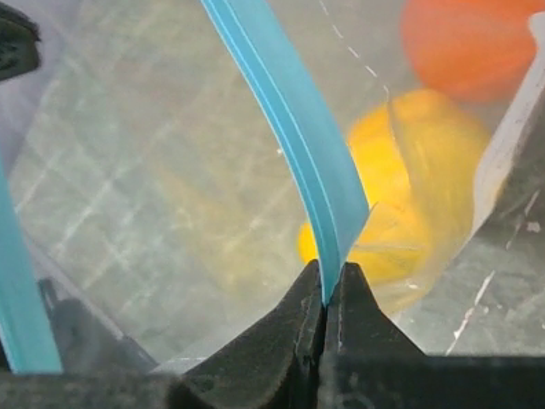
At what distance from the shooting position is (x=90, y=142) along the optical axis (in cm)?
61.3

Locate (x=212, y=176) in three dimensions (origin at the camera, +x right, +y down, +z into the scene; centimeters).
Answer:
(-4.8, -2.3, 51.4)

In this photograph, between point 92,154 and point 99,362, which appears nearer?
point 99,362

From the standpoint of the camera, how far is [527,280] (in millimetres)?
351

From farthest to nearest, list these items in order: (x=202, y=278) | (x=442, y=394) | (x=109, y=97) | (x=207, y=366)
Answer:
1. (x=109, y=97)
2. (x=202, y=278)
3. (x=207, y=366)
4. (x=442, y=394)

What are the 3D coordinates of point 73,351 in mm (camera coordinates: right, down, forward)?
(-180, 136, 582)

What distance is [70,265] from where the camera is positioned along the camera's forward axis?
24.11 inches

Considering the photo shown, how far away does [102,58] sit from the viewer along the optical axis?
61.7cm

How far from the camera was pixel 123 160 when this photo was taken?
22.94 inches

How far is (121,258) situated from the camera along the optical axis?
569 millimetres

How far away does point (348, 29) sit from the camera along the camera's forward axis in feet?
1.465

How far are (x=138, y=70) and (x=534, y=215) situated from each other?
1.284ft

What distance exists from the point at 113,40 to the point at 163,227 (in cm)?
20.2

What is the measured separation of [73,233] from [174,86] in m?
0.181

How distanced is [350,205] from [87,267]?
0.516m

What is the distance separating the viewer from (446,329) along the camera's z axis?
0.379m

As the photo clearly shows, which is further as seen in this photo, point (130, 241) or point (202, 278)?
point (130, 241)

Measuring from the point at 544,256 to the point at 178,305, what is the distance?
305 mm

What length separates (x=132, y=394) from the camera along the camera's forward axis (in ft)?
0.112

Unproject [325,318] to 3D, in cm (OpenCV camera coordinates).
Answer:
(0.9, 2.0, 10.3)

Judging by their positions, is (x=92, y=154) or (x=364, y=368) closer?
(x=364, y=368)

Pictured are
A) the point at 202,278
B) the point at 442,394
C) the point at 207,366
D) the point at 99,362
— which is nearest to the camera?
the point at 442,394

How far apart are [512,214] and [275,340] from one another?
308mm
